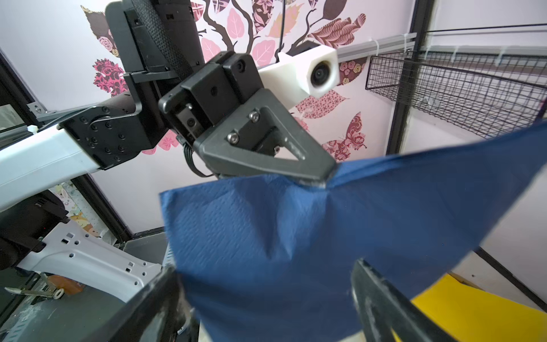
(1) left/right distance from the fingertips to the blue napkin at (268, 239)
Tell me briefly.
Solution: My estimate is 0.3 cm to the right.
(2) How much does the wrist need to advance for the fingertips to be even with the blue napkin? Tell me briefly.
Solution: That'd be 0.5 cm.
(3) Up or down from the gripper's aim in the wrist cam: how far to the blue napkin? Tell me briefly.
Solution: You need 1.5 cm up.
